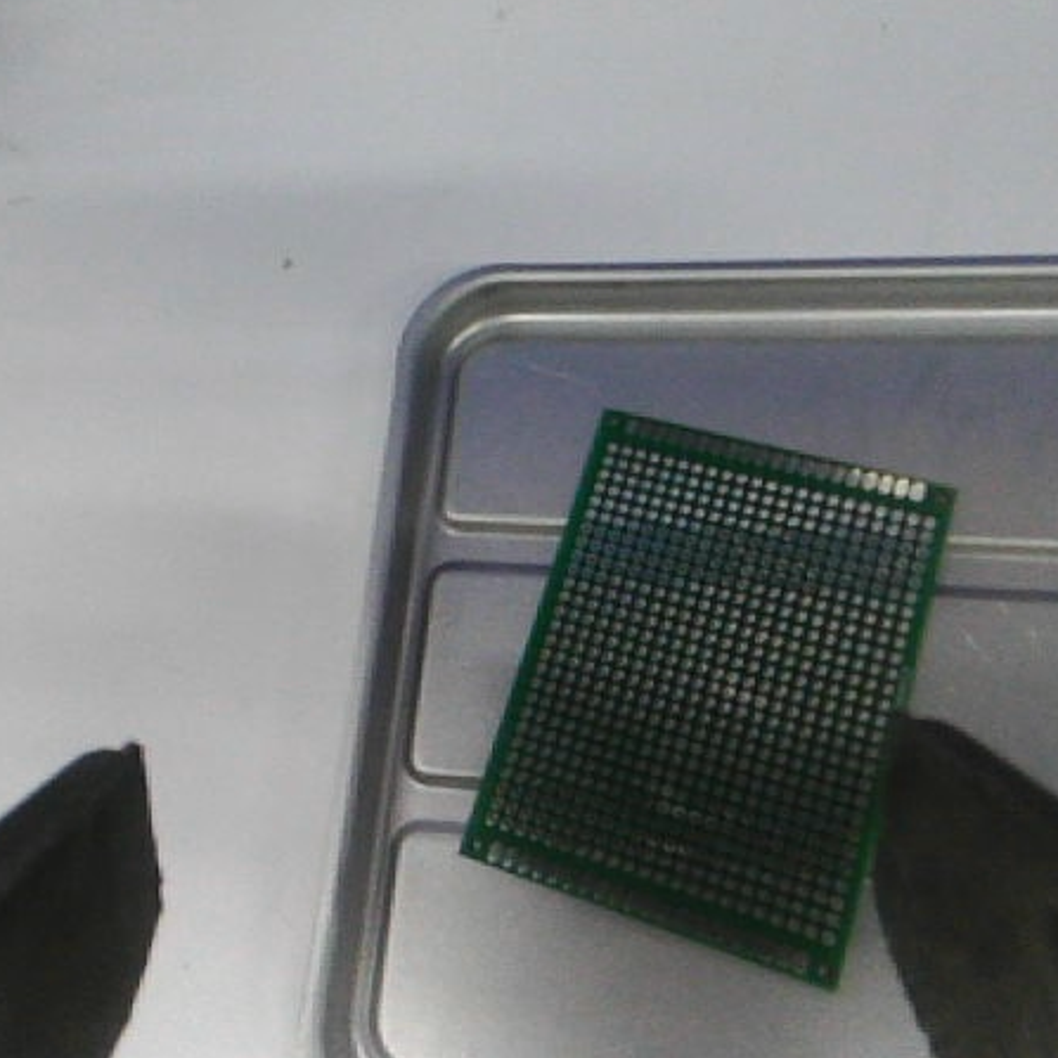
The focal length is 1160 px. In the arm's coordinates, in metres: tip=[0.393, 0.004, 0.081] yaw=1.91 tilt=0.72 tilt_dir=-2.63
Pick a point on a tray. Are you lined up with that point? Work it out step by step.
Tray: pixel (363, 744)
Spot straight below the gripper: (591, 864)
Gap right in the picture ≈ -0.039 m
Gap up in the picture ≈ 0.020 m
Picture right, in the arm's axes = (cos(yaw), sin(yaw)) = (cos(1.91), sin(1.91)) = (-0.333, 0.943)
Picture up, in the arm's axes = (-sin(yaw), cos(yaw)) = (-0.943, -0.333)
Move = gap right × picture right + gap up × picture up = -0.039 × (-0.333, 0.943) + 0.020 × (-0.943, -0.333) = (-0.006, -0.043) m
Target = tip + move = (0.393, 0.004) + (-0.006, -0.043) = (0.387, -0.039) m
Distance to move = √((-0.006)² + (-0.043)²) = 0.043 m
Lined up (within 0.02 m)? 0.043 ≥ 0.02, so no
